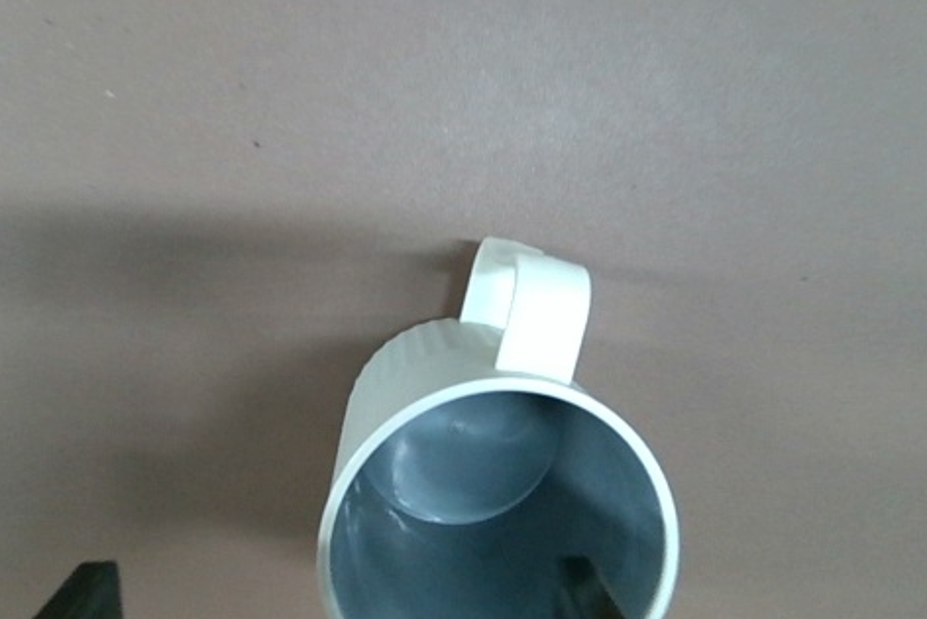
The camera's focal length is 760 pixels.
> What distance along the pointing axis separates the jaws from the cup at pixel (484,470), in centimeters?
About 9.0 centimeters.
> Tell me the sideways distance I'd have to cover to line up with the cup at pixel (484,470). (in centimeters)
Right: 4.3 centimeters.
